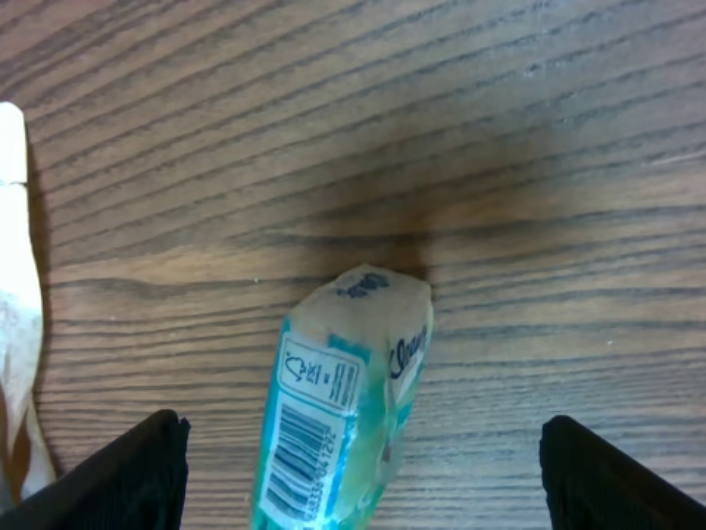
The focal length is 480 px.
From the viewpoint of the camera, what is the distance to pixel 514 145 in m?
0.13

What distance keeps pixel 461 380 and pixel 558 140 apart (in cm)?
7.5

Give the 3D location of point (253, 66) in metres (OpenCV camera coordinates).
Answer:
(-0.029, -0.058, 0.139)

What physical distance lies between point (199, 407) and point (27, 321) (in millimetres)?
67

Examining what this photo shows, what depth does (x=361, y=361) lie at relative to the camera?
0.09 metres

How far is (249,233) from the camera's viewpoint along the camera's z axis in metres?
0.15

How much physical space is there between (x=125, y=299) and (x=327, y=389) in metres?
0.10

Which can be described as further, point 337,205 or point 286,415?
point 337,205

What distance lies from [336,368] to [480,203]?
0.07m

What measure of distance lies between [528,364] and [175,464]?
9.8cm

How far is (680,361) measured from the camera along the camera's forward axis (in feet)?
0.42

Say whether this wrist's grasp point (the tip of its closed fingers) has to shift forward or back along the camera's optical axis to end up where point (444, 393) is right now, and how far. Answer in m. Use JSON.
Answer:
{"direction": "forward", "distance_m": 0.053}

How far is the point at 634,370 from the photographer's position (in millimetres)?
132

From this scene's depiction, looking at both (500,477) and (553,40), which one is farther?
(500,477)

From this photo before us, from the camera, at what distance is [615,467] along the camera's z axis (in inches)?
2.72

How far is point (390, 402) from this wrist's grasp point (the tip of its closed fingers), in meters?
0.009

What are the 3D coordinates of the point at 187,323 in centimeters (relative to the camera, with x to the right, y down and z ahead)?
(-5.6, 2.0, 16.5)

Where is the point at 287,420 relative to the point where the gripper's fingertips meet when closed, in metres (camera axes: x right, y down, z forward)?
(-0.018, -0.002, 0.007)

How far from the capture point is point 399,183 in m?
0.14

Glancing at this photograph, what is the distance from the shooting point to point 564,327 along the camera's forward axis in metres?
0.13

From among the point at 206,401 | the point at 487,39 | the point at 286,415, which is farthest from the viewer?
the point at 206,401

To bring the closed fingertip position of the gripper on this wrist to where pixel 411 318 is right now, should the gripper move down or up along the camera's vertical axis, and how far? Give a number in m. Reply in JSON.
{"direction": "up", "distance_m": 0.021}

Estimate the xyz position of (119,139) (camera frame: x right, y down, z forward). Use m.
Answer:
(-0.074, -0.040, 0.155)

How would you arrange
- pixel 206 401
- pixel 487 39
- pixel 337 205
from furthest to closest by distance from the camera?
pixel 206 401 > pixel 337 205 > pixel 487 39

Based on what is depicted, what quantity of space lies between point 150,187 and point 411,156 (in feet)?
0.28

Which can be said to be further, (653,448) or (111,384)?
(111,384)

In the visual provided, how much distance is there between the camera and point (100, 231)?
0.542 ft
